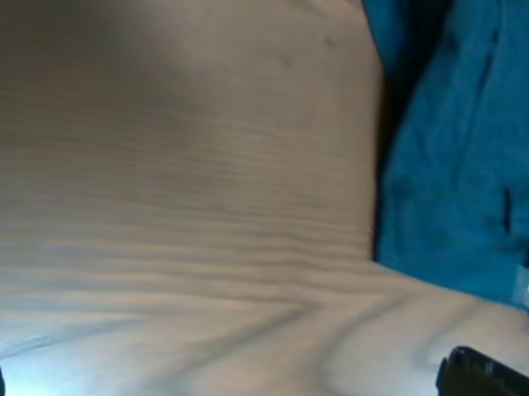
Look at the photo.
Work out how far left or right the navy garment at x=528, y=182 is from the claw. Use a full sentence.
The lateral move that lines the hand up with the navy garment at x=528, y=182 is 248 mm right.
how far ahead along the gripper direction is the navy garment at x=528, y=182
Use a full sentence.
Measured along the approach axis, the fingertips are short of the navy garment at x=528, y=182 by 275 mm.
